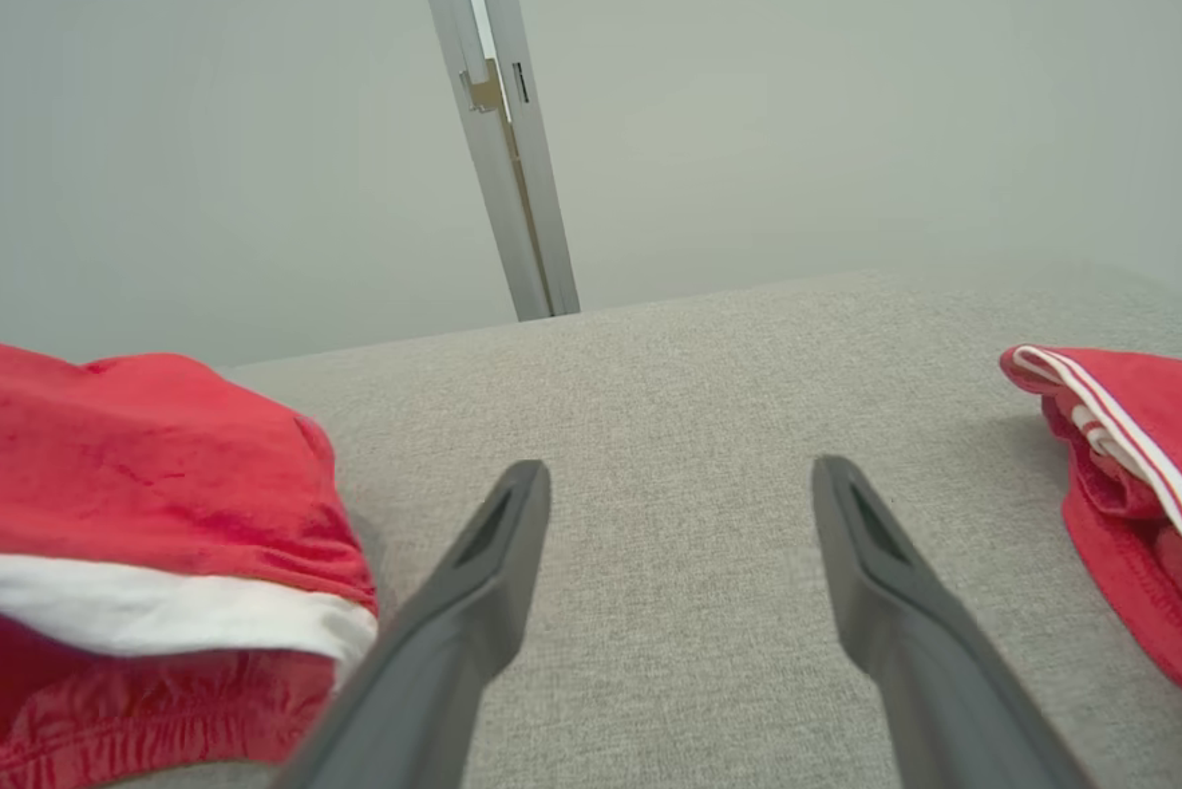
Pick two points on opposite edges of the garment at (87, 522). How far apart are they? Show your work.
Actual size ≈ 13.0 cm
Edge pixels: (87, 365), (87, 786)
Apparent size = 786 − 365 = 421 px
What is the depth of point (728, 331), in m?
0.397
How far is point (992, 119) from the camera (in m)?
0.670
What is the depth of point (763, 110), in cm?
65.8
